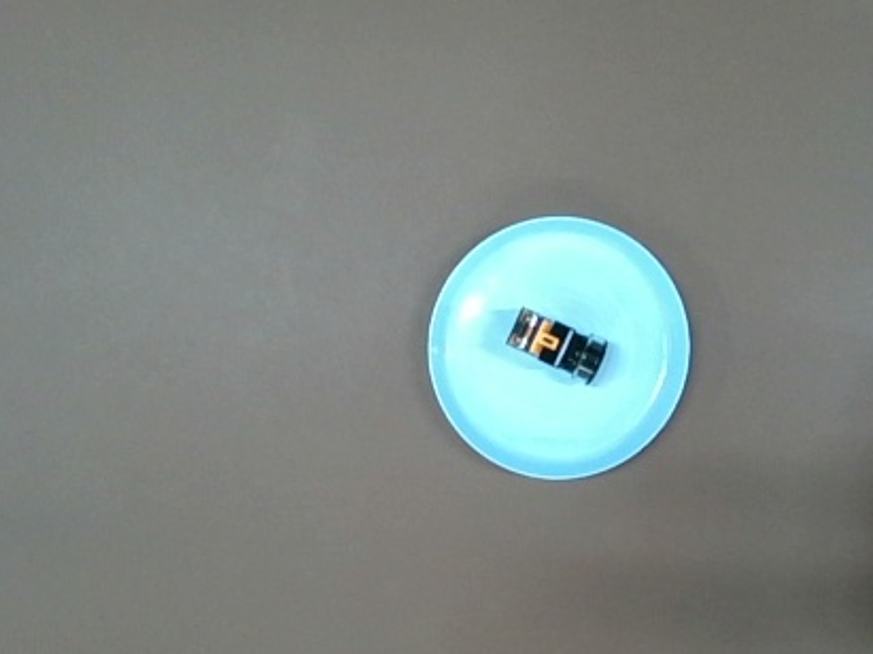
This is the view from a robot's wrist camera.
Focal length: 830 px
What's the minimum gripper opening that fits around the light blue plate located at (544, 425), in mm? Approximately 185 mm.
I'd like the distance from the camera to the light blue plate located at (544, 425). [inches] Approximately 23.8 in.
